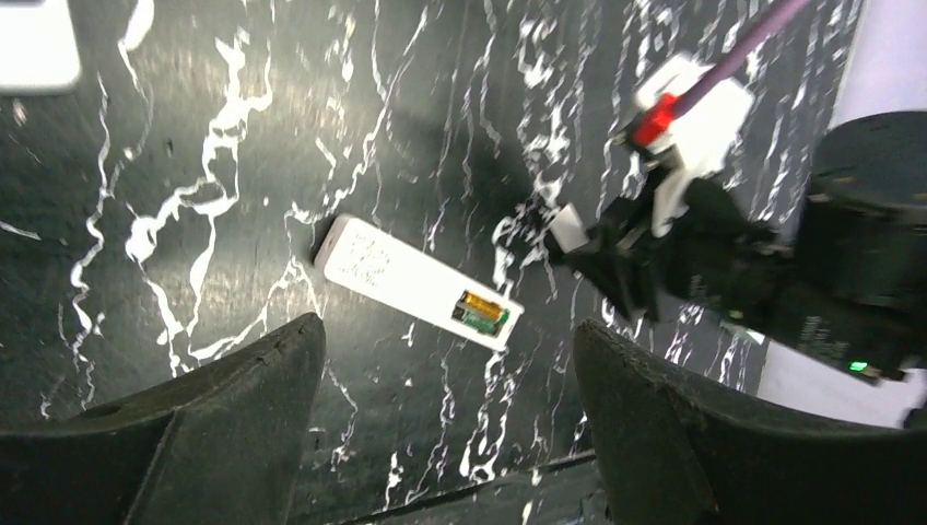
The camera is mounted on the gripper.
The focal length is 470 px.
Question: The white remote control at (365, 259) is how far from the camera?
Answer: Its depth is about 25.9 centimeters.

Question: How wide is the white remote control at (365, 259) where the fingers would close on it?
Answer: Best guess: 3.6 centimeters.

